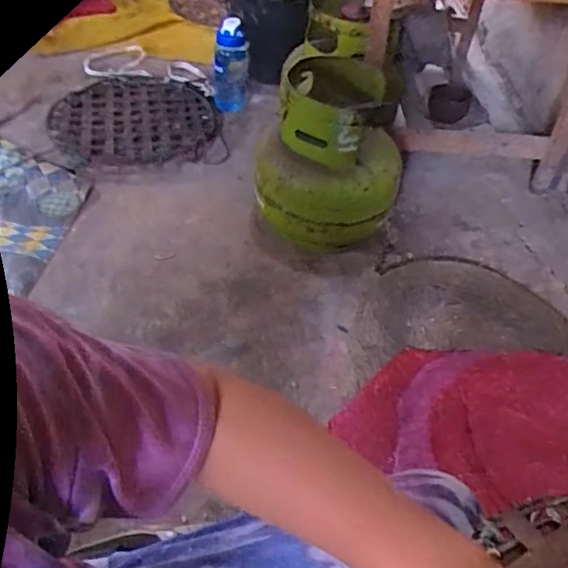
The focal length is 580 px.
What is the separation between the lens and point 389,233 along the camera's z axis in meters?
1.086

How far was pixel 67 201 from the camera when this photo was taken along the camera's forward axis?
40.83 inches

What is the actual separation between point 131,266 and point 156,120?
386 mm

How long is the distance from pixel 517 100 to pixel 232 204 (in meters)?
1.015

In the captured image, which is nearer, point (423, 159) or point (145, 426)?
point (145, 426)

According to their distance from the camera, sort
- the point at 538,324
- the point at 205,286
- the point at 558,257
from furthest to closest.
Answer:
the point at 558,257
the point at 538,324
the point at 205,286

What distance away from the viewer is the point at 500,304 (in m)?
1.037

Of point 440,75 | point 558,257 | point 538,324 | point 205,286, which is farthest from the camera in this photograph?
point 440,75

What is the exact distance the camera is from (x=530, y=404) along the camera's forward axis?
880mm

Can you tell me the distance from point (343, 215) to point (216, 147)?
36.4 cm

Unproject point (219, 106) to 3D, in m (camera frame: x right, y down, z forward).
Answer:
(-0.144, -0.400, 1.303)

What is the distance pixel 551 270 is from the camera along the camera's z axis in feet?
3.712

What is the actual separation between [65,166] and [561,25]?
1325mm

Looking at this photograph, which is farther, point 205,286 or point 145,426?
point 205,286

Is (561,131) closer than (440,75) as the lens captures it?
Yes

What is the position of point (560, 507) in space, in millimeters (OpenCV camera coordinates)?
(222, 179, 465)

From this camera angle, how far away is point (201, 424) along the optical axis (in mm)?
365

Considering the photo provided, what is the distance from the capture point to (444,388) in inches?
34.18

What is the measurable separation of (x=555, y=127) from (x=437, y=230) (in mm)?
371

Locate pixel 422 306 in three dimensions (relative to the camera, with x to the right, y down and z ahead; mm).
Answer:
(240, 40, 1006)

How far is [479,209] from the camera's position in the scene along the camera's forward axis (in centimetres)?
127.1

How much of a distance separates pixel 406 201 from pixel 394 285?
329 mm

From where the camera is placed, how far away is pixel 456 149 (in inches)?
47.80
